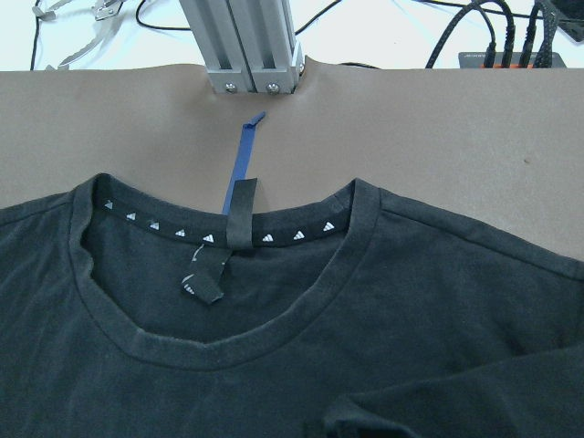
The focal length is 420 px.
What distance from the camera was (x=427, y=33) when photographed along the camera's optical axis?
472 millimetres

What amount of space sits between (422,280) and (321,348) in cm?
6.8

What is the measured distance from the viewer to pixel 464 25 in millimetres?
468

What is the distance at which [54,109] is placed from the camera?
0.35 m

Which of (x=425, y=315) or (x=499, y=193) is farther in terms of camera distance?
(x=499, y=193)

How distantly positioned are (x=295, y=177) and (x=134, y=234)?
11.4 centimetres

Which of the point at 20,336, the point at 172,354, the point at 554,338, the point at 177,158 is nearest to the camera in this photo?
the point at 554,338

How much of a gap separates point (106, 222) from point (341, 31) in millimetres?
353

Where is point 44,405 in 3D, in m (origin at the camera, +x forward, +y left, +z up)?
(0.238, 0.141, -0.106)

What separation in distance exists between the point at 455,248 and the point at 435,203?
3.4 cm

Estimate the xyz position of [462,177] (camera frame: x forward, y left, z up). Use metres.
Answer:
(0.267, -0.107, 0.025)

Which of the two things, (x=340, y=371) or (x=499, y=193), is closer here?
(x=340, y=371)

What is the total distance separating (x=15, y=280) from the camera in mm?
276

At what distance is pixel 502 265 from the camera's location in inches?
9.23

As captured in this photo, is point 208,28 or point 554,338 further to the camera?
point 208,28

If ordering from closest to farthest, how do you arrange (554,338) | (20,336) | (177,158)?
(554,338) < (20,336) < (177,158)

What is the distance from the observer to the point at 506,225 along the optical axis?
0.25 meters

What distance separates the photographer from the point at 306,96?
313 millimetres

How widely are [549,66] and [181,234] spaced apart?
309 mm

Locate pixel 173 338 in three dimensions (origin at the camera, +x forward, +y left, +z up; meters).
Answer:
(0.241, 0.068, -0.069)

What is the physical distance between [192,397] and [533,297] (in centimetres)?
19.0

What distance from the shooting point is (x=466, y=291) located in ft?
0.76

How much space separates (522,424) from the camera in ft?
0.65
